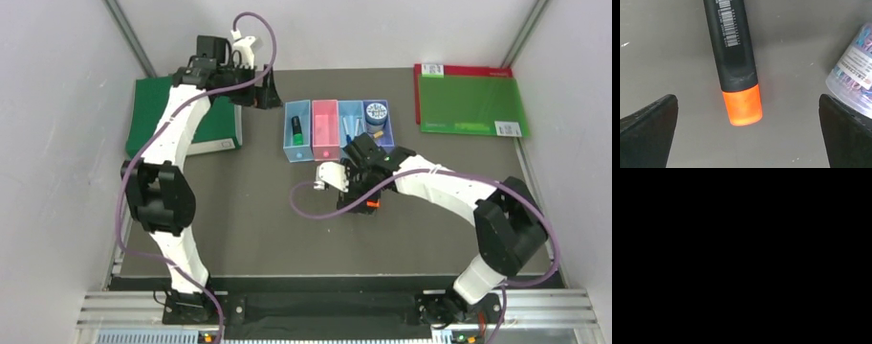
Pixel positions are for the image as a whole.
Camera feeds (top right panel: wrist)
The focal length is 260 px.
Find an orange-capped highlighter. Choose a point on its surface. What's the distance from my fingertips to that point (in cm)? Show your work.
Where the fingertips would meet: at (747, 101), depth: about 14.9 cm
Orange-capped highlighter: at (732, 60), depth: about 17.5 cm
Forward = object depth - fingertip depth = 17.5 - 14.9 = 2.6 cm
Right of the fingertips: about -1.1 cm
Down from the fingertips: about -2.4 cm
Straight-line distance = sqrt(forward^2 + right^2 + down^2) = sqrt(2.6^2 + (-1.1)^2 + (-2.4)^2) = 3.7 cm
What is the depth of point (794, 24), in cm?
18.7
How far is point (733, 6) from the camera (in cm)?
16.3
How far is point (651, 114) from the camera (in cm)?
11.1
